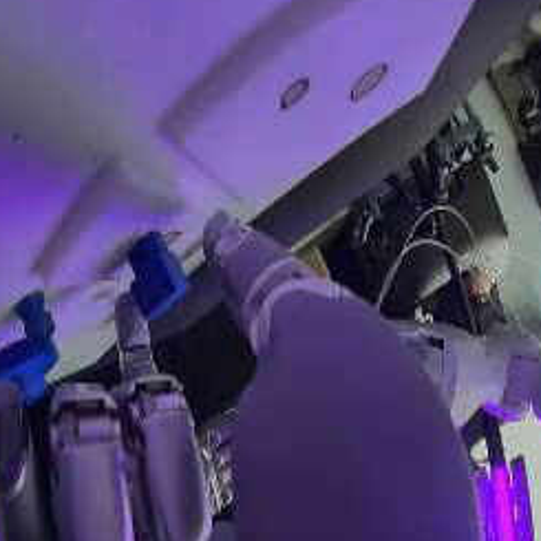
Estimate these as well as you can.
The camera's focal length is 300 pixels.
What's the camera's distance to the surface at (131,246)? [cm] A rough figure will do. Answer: Somewhere near 12 centimetres.
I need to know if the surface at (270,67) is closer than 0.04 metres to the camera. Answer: No.
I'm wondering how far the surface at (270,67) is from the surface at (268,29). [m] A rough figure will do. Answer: About 0.01 metres.
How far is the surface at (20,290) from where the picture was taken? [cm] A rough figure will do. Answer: About 9 centimetres from the camera.
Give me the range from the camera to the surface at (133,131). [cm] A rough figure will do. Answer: Somewhere near 8 centimetres.
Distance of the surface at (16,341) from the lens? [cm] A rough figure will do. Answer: Around 12 centimetres.
